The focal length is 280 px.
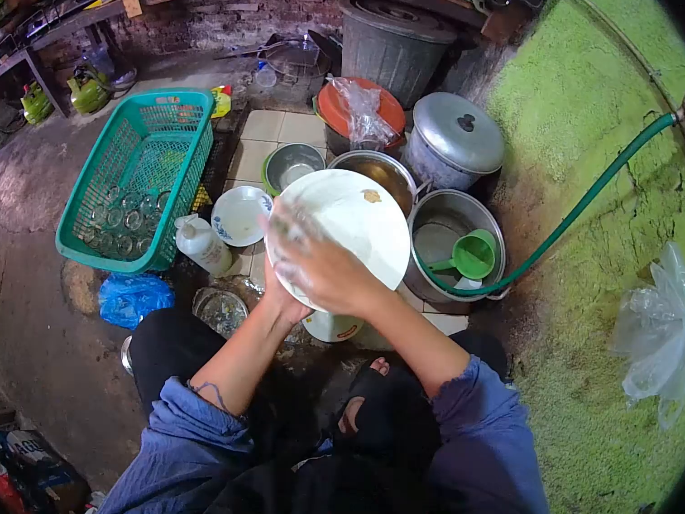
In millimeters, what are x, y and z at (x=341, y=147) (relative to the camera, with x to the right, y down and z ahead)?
(1, -394, 959)

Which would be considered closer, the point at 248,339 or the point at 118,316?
the point at 248,339

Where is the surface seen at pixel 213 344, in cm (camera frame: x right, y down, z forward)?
(-18.1, 12.6, 35.2)

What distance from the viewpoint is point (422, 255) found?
90.8 centimetres

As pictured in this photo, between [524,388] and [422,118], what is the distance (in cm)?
81.2

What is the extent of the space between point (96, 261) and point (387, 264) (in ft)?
2.257

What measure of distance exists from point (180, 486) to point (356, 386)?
609mm

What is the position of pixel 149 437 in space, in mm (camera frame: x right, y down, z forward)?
(-214, 212, 211)

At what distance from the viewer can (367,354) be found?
31.85 inches

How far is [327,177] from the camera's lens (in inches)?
15.27

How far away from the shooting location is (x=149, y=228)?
636mm

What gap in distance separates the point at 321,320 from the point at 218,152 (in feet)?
2.224

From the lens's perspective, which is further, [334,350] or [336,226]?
[334,350]

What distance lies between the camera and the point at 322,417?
0.656m

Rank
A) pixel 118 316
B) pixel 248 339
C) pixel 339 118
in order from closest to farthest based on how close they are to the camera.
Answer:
pixel 248 339 → pixel 118 316 → pixel 339 118

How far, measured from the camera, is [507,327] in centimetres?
73.0

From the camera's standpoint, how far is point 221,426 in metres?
0.267

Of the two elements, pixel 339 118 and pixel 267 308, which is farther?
pixel 339 118

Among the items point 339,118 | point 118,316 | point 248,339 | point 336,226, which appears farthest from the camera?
point 339,118

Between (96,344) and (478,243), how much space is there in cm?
134.5

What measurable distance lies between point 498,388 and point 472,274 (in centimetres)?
59.2

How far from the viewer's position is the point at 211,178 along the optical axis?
829 millimetres

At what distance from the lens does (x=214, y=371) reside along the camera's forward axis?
30.3 cm
